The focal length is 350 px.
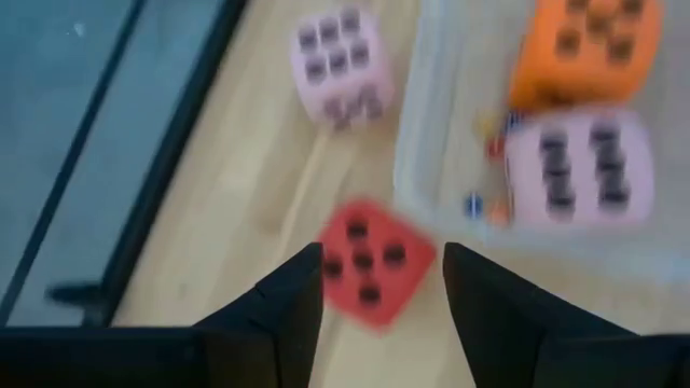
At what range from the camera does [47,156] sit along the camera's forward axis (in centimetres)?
155.5

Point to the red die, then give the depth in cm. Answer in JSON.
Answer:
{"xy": [375, 262], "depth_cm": 23.7}

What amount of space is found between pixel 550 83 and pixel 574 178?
0.081m

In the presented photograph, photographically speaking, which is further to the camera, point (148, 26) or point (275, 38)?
point (148, 26)

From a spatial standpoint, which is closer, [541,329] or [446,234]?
[541,329]

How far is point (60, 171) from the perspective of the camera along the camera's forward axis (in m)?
1.510

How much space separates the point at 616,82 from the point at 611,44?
2.8cm

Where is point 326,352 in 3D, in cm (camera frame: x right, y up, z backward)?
(-1.9, -13.4, -30.3)

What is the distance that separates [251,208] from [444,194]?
0.610 feet

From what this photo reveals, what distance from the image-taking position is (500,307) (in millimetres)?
72

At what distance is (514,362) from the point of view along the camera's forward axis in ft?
0.222

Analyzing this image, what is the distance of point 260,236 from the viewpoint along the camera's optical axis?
33.8 cm

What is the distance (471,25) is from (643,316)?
0.297 metres

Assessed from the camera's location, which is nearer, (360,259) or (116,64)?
(360,259)

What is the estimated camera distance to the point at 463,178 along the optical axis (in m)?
0.316

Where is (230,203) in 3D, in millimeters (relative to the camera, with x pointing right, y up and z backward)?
(-118, -4, -352)

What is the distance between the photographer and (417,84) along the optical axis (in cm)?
34.5

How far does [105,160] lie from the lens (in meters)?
1.495
